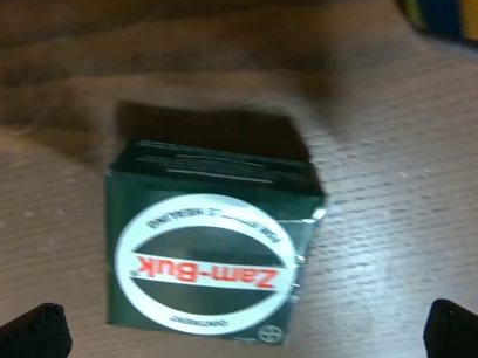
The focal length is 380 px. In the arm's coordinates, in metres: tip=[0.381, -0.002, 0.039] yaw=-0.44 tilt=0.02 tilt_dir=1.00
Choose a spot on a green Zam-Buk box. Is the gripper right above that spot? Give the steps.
Green Zam-Buk box: pixel (214, 211)
Where the gripper would land: (234, 267)
Error right in the image ~ -0.006 m
Error up in the image ~ 0.019 m
Image right, in the arm's axes = (cos(yaw), sin(yaw)) = (cos(-0.44), sin(-0.44)) = (0.905, -0.426)
Image up, in the arm's axes = (-sin(yaw), cos(yaw)) = (0.426, 0.905)
Move = error right * image right + error up * image up = -0.006 * (0.905, -0.426) + 0.019 * (0.426, 0.905) = (0.003, 0.020) m
New position = tip + move = (0.381, -0.002) + (0.003, 0.020) = (0.384, 0.018) m
Distance to move = sqrt(0.003**2 + 0.020**2) = 0.02022 m
Lined up (within 0.02 m)? 0.02022 >= 0.02, so no
